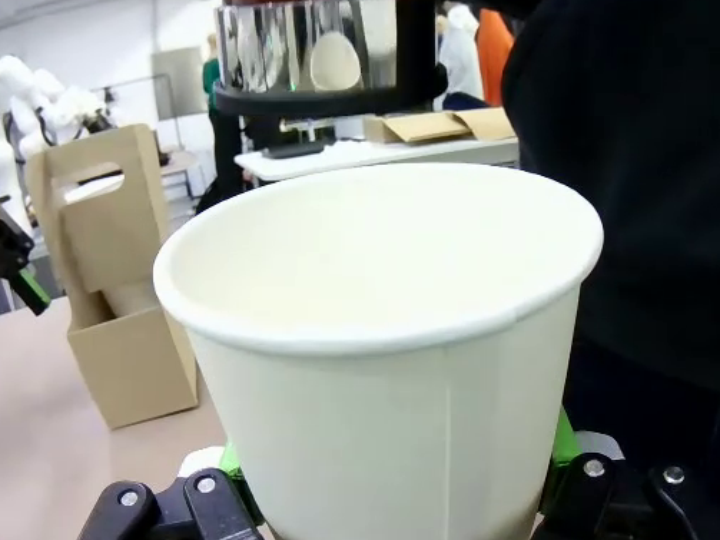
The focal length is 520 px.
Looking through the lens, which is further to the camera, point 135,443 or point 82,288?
point 82,288

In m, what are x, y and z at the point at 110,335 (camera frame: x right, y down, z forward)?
(-0.188, 0.050, 0.363)

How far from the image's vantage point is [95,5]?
5.009 m

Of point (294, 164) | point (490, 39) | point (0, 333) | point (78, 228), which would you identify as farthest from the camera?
point (490, 39)

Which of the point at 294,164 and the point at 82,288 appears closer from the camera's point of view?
the point at 82,288

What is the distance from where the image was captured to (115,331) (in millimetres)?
363

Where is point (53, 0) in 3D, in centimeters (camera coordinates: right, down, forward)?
(-345.8, -296.6, 457.0)

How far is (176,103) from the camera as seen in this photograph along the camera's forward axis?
18.647ft

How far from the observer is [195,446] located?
1.184 ft

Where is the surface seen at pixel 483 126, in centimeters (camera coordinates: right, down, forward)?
(40.4, -47.5, 165.3)

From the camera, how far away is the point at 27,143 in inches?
88.07

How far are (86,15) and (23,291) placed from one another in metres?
6.233

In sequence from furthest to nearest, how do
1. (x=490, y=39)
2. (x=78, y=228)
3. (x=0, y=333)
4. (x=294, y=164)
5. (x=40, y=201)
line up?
(x=490, y=39), (x=294, y=164), (x=0, y=333), (x=78, y=228), (x=40, y=201)

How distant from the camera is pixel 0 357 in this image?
533 mm

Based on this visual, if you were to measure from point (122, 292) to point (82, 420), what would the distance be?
0.125 m

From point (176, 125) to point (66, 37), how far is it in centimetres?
177.7

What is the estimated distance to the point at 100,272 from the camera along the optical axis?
1.432 feet

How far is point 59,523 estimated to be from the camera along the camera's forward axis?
0.938 ft

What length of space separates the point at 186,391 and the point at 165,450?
5.7 centimetres

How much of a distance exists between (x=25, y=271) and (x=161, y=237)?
129 mm

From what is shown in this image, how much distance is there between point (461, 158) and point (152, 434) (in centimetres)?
136.9

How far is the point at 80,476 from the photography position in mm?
334
